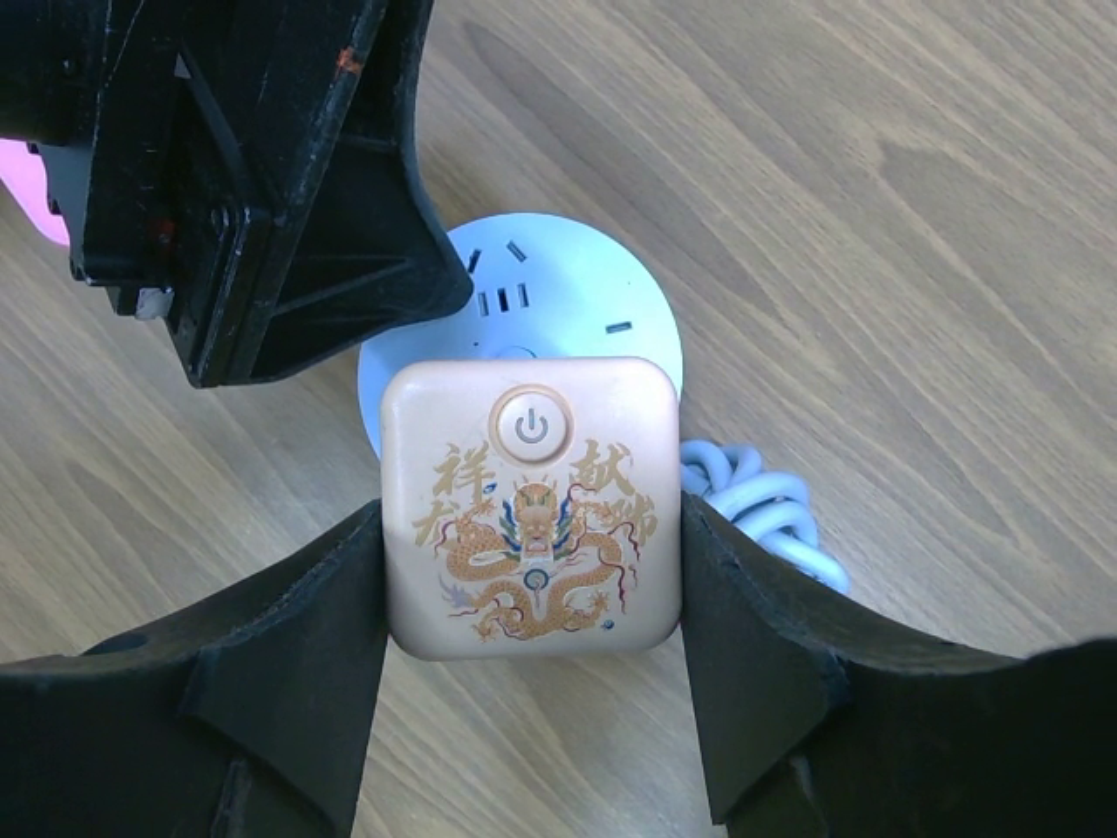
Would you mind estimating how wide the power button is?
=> 13 millimeters
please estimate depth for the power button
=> 126 millimeters
